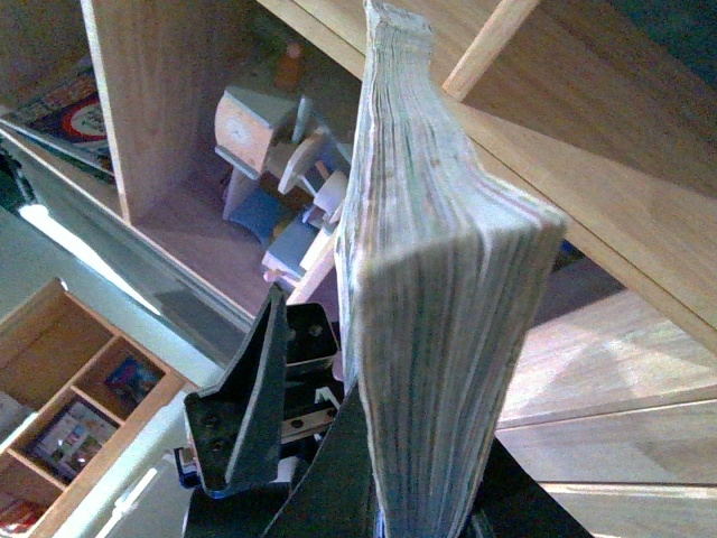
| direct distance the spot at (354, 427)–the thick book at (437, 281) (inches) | 1.3 |
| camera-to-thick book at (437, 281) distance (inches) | 2.1 |
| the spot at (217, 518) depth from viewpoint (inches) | 8.0 |
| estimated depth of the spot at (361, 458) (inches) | 2.6 |
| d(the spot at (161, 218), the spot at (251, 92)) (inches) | 16.1 |
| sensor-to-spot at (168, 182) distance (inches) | 32.6 |
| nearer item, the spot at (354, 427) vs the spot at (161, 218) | spot at (354, 427) |
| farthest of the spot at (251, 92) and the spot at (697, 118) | spot at (251, 92) |
